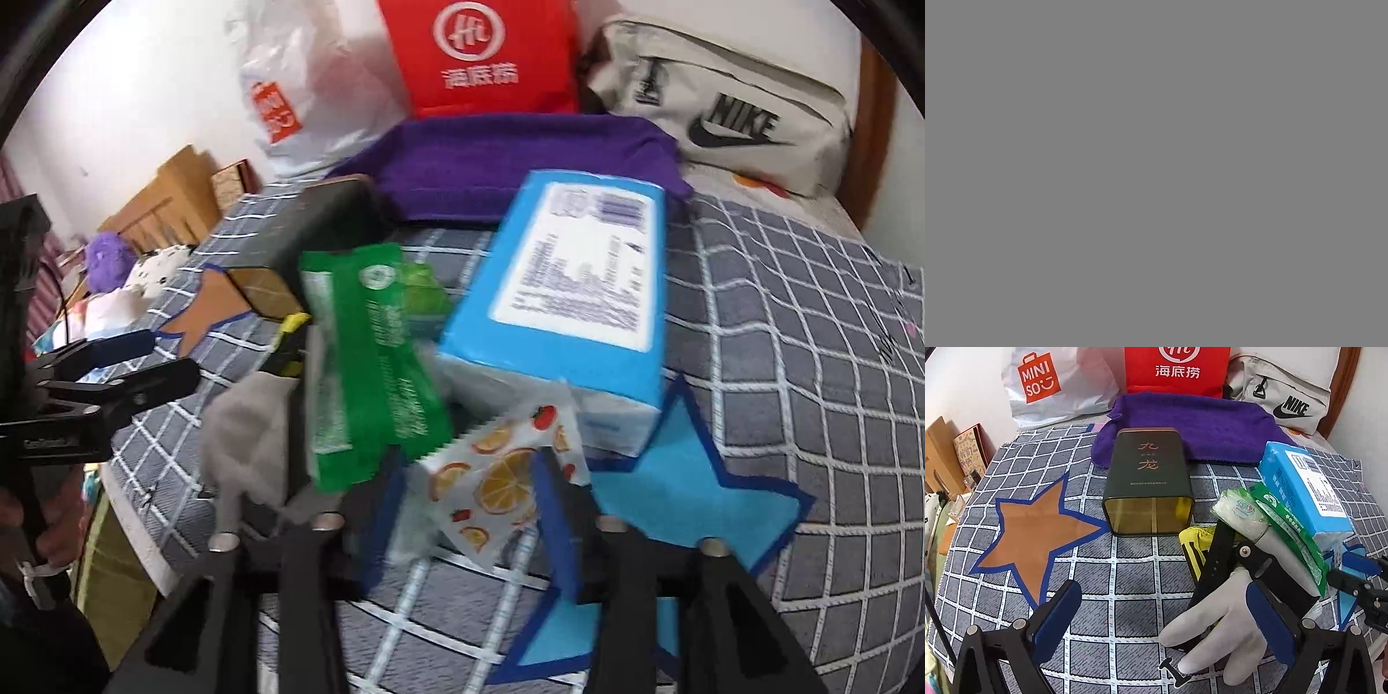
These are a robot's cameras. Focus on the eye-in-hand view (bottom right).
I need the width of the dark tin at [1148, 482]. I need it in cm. 7.5 centimeters
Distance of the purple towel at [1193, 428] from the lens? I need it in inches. 13.4 inches
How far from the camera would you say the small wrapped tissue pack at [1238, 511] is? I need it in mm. 165 millimeters
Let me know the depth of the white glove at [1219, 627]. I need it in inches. 4.9 inches
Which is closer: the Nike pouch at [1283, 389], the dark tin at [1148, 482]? the dark tin
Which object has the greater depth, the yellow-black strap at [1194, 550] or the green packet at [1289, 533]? the yellow-black strap
